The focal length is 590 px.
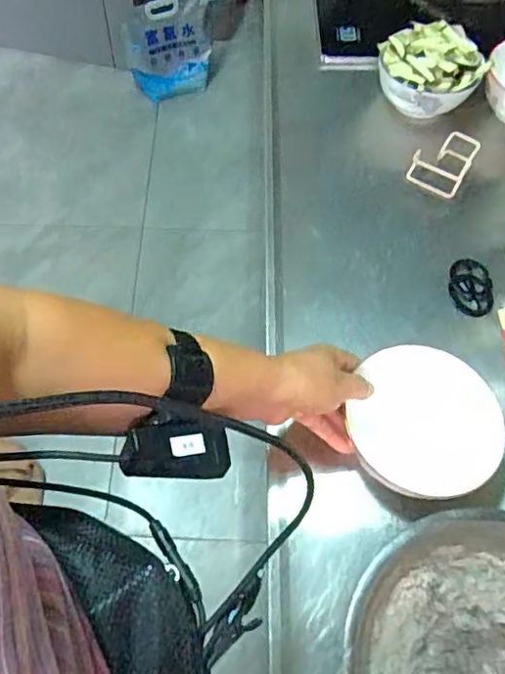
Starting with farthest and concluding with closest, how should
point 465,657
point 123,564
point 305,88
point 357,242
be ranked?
point 305,88 → point 357,242 → point 465,657 → point 123,564

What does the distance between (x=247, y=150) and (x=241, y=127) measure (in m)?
0.085

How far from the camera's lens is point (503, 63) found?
2.536 feet

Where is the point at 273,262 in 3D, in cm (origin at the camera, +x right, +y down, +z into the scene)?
(2.4, -9.7, 73.5)

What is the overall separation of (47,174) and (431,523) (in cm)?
175.9

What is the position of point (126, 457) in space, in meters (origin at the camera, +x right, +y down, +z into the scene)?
(-0.082, 0.075, 0.380)

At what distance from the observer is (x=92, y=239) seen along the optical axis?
177.3 cm

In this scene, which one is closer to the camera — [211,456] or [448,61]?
[211,456]

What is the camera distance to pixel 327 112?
33.38 inches

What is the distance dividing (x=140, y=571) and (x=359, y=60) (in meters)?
0.763

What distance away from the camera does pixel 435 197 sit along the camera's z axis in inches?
29.09

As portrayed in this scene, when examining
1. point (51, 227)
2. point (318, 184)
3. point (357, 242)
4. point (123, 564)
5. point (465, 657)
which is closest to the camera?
point (123, 564)

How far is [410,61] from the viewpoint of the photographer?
0.722 m

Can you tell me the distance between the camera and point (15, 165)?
1913mm

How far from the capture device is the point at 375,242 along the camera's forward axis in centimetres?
70.6

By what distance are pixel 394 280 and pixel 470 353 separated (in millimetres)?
113

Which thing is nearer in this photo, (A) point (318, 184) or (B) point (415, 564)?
(B) point (415, 564)

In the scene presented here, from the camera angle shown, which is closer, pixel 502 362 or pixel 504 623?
pixel 504 623

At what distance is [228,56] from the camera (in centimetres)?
192.3

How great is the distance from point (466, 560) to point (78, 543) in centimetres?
33.0

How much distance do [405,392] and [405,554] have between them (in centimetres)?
13.3

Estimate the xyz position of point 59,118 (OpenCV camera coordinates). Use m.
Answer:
(-0.648, -0.733, 1.855)

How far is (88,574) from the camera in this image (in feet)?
1.209
